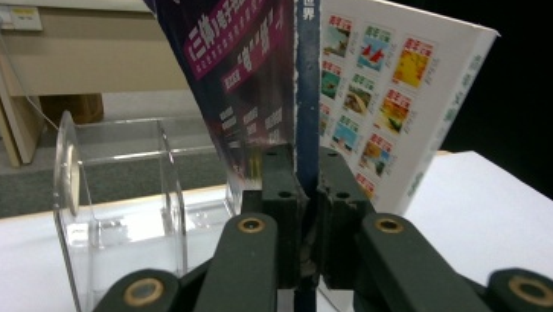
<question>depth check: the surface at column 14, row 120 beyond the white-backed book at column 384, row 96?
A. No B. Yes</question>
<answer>B.</answer>
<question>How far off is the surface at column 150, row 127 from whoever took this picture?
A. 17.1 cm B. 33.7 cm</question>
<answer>B.</answer>
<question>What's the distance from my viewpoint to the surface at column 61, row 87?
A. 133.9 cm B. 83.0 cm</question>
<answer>A.</answer>
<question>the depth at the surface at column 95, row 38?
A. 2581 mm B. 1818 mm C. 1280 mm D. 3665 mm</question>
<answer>C.</answer>
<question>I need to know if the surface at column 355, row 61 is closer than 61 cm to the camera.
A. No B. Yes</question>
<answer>B.</answer>
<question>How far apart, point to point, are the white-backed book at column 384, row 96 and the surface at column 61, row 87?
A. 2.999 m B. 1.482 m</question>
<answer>B.</answer>
